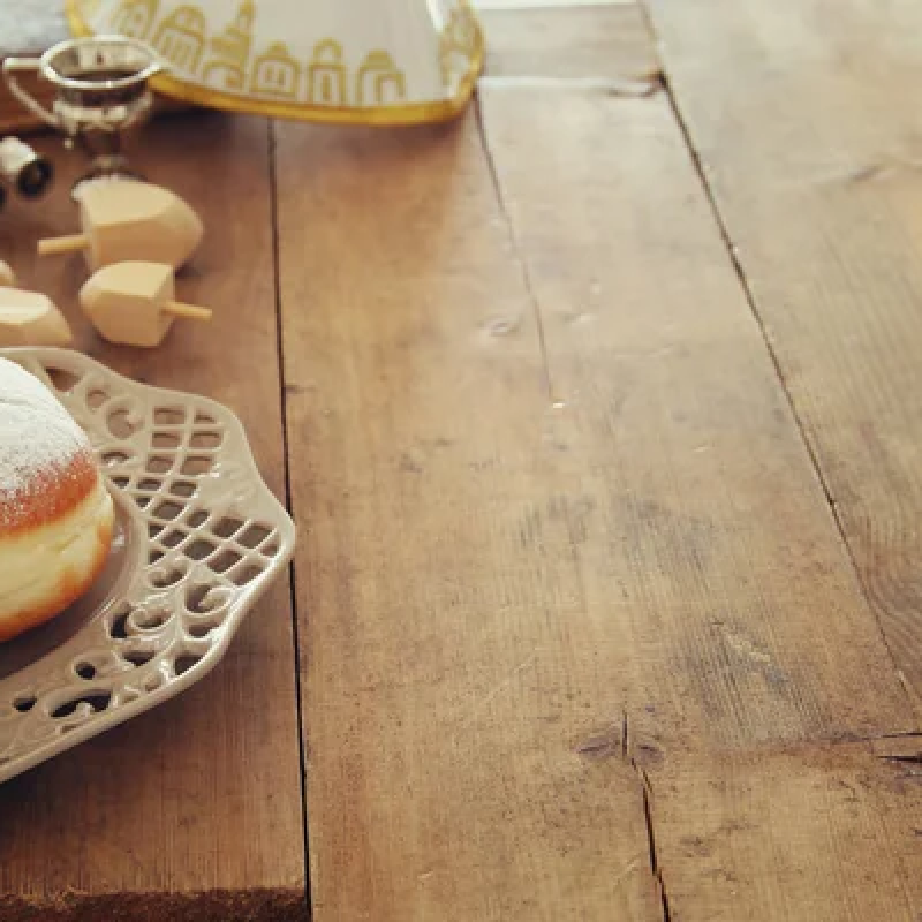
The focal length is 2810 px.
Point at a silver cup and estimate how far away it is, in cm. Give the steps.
Location: (93, 93)
Opposite edges: (8, 58), (137, 125)
Size in pixels = sqrt((137 - 8)**2 + (125 - 58)**2) = 145 px
Physical size ~ 4.1 cm
Depth = focal length * physical size / size in pixels = 2810 * 4.1 / 145 = 79.5 cm
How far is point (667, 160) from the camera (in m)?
0.847
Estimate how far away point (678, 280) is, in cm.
77.0
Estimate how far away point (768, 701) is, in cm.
58.9
